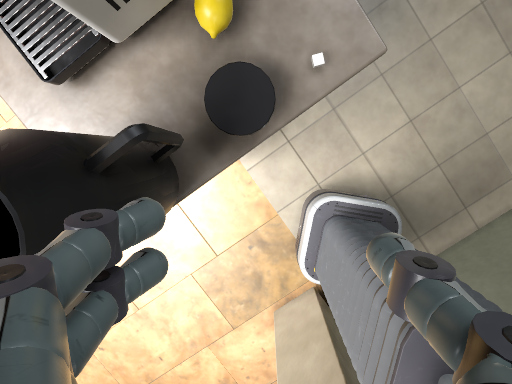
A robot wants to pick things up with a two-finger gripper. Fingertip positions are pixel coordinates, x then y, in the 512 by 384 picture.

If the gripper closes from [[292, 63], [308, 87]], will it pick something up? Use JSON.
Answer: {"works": false, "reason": "misses"}

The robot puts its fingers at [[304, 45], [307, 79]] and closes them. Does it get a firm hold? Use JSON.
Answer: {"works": false, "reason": "slips"}

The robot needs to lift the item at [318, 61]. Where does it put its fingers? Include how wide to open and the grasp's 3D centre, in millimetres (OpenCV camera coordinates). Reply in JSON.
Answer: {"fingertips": [[304, 64], [331, 57]], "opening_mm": 41, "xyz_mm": [90, -192, 438]}

